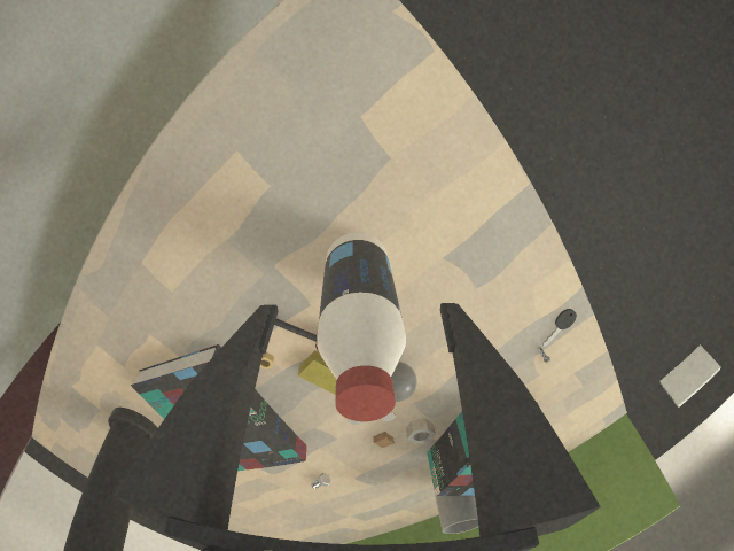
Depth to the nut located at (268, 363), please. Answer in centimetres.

The nut located at (268, 363) appears at a camera distance of 35 cm.

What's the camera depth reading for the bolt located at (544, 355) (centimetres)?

The camera is separated from the bolt located at (544, 355) by 36 cm.

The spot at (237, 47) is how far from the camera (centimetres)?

The photo places the spot at (237, 47) at a depth of 20 cm.

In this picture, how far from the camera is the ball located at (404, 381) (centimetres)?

Measured from the camera, the ball located at (404, 381) is 32 cm away.

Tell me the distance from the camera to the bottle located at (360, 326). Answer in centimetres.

The depth at the bottle located at (360, 326) is 18 cm.

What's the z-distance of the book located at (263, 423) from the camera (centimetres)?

From the lens, the book located at (263, 423) is about 36 cm away.

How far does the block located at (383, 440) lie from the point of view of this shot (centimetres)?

The block located at (383, 440) is at a depth of 42 cm.

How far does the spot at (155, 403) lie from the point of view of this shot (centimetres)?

The spot at (155, 403) has a depth from the camera of 35 cm.

